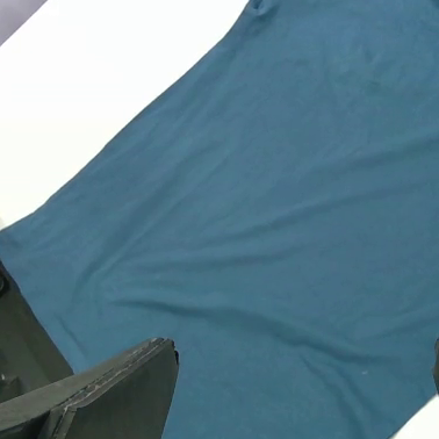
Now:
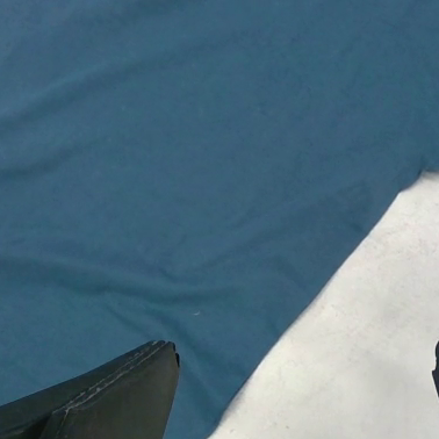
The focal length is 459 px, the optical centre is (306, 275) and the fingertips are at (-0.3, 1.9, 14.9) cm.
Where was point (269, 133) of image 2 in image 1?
[436, 249]
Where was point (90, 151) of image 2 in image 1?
[309, 249]
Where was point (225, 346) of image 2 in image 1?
[383, 401]
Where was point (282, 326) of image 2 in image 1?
[430, 393]
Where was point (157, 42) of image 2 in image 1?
[364, 185]
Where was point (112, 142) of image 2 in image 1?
[324, 245]
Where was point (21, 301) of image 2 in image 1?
[246, 343]
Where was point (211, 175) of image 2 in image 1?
[390, 274]
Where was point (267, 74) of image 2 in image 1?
[438, 209]
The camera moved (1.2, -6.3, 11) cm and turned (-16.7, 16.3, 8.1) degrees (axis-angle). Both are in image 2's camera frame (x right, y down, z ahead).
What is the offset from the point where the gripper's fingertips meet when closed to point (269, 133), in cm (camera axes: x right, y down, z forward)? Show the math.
In image 1: (436, 249)
Lens distortion: small
Corrected for the turn = (436, 249) rotated by (16.7, -16.3, -8.1) degrees = (291, 102)
Parallax in y = 102 - 133 = -31 px
Pixels from centre = 102 - 275 = -173 px
Depth = (focal length * move down - pixels from centre * move ahead) / parallax = (459 * (-6.3) - (-173) * 11) / (-31) = (-2891.7 - (-1903)) / (-31) = -988.7 / (-31) = 31.9 cm
Right of the camera = (x - centre x) * depth / focal length = (269 - 306) * 31.9 / 459 = -2.6 cm
Down from the camera = (y - centre y) * depth / focal length = (133 - 275) * 31.9 / 459 = -9.9 cm
Offset = (right, down, depth) - fingertips = (-2.6, -9.9, 31.9) - (-0.3, 1.9, 14.9) = (-2.3, -11.8, 17.0) cm
Between the fingers? no
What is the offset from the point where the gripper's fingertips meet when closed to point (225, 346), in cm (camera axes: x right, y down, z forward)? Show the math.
In image 1: (383, 401)
Lens distortion: small
Corrected for the turn = (383, 401) rotated by (16.7, -16.3, -8.1) degrees = (258, 261)
Parallax in y = 261 - 346 = -85 px
Pixels from centre = 261 - 275 = -14 px
Depth = (focal length * move down - pixels from centre * move ahead) / parallax = (459 * (-6.3) - (-14) * 11) / (-85) = (-2891.7 - (-154)) / (-85) = -2737.7 / (-85) = 32.2 cm
Right of the camera = (x - centre x) * depth / focal length = (225 - 306) * 32.2 / 459 = -5.7 cm
Down from the camera = (y - centre y) * depth / focal length = (346 - 275) * 32.2 / 459 = 5.0 cm
Offset = (right, down, depth) - fingertips = (-5.7, 5.0, 32.2) - (-0.3, 1.9, 14.9) = (-5.4, 3.1, 17.3) cm
Between the fingers? no
